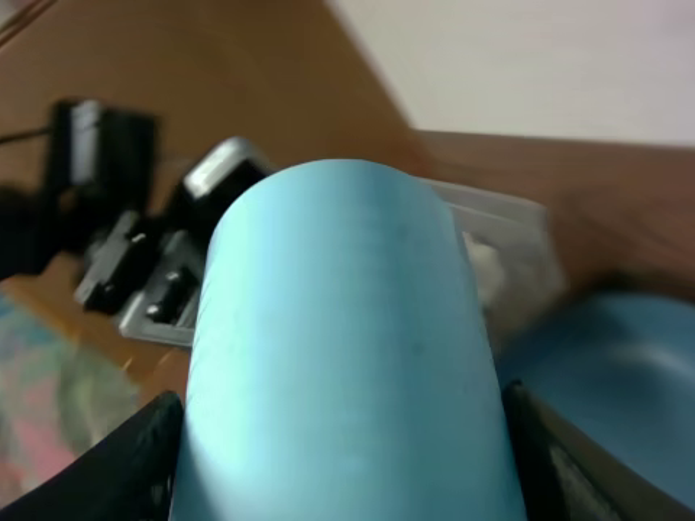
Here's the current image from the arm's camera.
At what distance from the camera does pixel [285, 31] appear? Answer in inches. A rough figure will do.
around 36 inches
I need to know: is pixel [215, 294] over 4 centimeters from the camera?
yes
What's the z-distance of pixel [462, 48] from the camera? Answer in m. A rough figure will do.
around 0.70 meters
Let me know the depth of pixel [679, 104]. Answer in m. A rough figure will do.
around 0.48 meters
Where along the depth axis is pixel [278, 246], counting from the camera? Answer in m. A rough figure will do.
around 0.09 meters
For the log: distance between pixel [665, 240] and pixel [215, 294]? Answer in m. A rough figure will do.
around 0.47 meters
